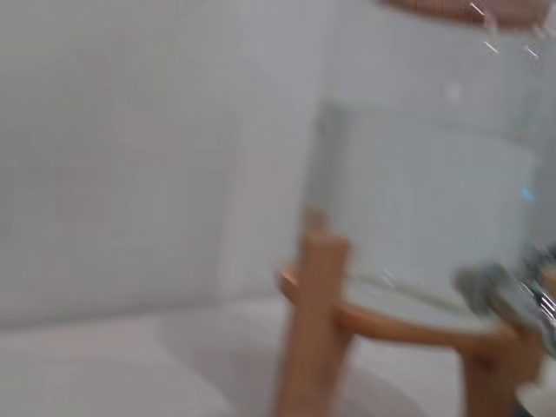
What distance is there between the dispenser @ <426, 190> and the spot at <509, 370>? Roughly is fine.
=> About 12 cm.
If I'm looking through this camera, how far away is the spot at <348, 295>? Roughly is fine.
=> About 31 cm.
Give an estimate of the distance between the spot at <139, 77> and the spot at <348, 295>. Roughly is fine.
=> About 26 cm.
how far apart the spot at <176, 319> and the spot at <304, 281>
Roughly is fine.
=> About 26 cm.
